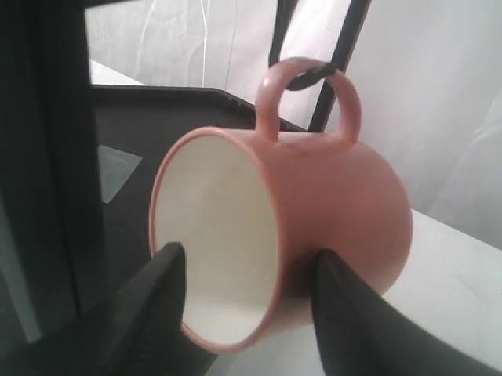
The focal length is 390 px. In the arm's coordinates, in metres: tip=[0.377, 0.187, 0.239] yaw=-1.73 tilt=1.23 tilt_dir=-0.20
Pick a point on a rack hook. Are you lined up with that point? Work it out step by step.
Rack hook: at (310, 74)
Where the gripper would land if lowered straight down: (237, 331)
Offset right in the picture ≈ 0.017 m
Offset up in the picture ≈ 0.056 m
Picture right, in the arm's axes = (cos(yaw), sin(yaw)) = (cos(-1.73), sin(-1.73)) = (-0.159, -0.987)
Picture up, in the arm's axes = (-sin(yaw), cos(yaw)) = (0.987, -0.159)
Move = offset right × picture right + offset up × picture up = 0.017 × (-0.159, -0.987) + 0.056 × (0.987, -0.159) = (0.053, -0.026) m
Target = tip + move = (0.377, 0.187) + (0.053, -0.026) = (0.430, 0.161) m
Distance to move = √(0.053² + (-0.026)²) = 0.059 m
Lined up (within 0.02 m)? 0.059 ≥ 0.02, so no
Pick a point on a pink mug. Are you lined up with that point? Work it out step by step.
Pink mug: at (337, 203)
Where the gripper would land if lowered straight down: (237, 331)
Offset right in the picture ≈ 0.030 m
Offset up in the picture ≈ 0.024 m
Picture right, in the arm's axes = (cos(yaw), sin(yaw)) = (cos(-1.73), sin(-1.73)) = (-0.159, -0.987)
Picture up, in the arm's axes = (-sin(yaw), cos(yaw)) = (0.987, -0.159)
Move = offset right × picture right + offset up × picture up = 0.030 × (-0.159, -0.987) + 0.024 × (0.987, -0.159) = (0.019, -0.033) m
Target = tip + move = (0.377, 0.187) + (0.019, -0.033) = (0.396, 0.154) m
Distance to move = √(0.019² + (-0.033)²) = 0.038 m
Lined up (within 0.02 m)? 0.038 ≥ 0.02, so no
